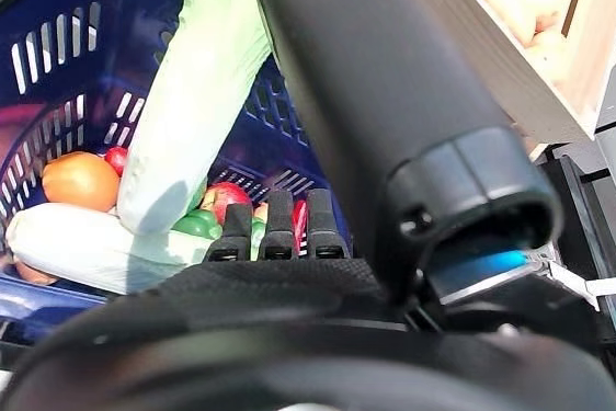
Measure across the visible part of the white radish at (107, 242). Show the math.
Physical size ≈ 7.0 cm
Opposite edges: (96, 288), (114, 215)
Size in the image = √((114 - 96)² + (288 - 215)²) = 75 px
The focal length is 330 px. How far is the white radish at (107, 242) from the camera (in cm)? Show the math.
Distance = focal length × physical size / size in the image = 330 × 7.0 / 75 = 30.8 cm
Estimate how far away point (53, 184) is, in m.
0.37
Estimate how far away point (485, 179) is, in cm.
5.0
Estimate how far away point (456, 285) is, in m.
0.06
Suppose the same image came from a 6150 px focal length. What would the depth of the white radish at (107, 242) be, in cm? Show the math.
Distance = focal length × physical size / size in the image = 6150 × 7.0 / 75 = 574.0 cm
